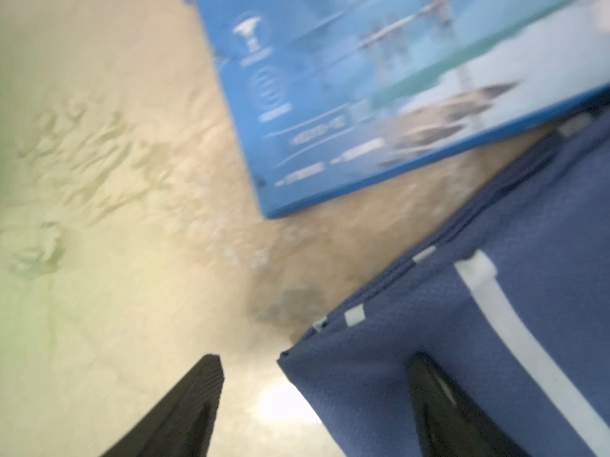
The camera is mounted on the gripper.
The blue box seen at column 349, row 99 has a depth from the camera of 8.2 cm.
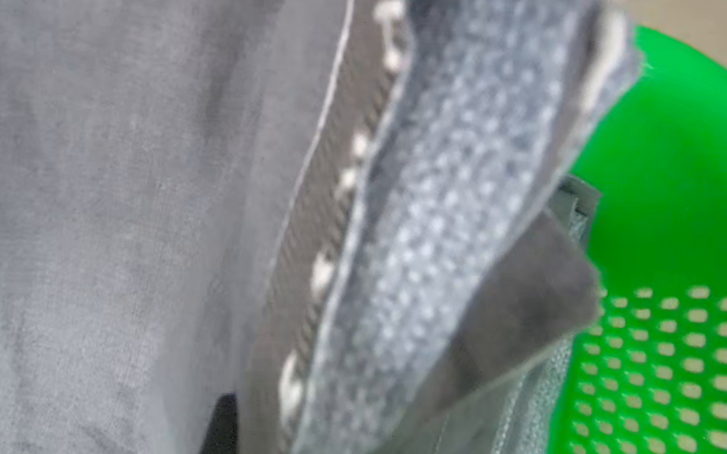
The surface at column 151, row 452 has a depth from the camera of 13.0 cm.
